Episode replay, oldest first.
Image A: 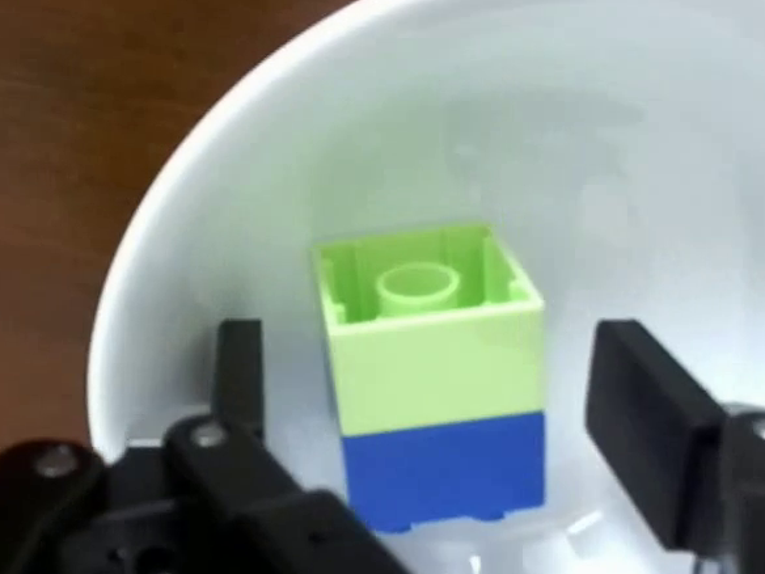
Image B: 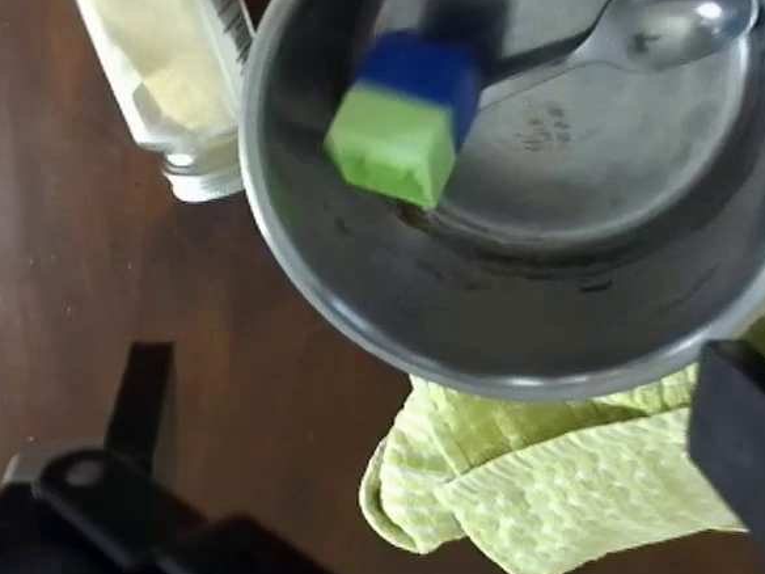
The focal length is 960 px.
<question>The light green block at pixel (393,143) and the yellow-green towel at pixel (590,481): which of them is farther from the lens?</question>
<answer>The yellow-green towel</answer>
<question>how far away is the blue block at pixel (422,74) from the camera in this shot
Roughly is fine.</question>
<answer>29 cm</answer>
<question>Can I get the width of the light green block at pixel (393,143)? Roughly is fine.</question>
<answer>4 cm</answer>
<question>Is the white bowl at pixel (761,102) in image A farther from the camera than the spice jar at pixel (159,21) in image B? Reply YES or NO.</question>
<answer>NO</answer>
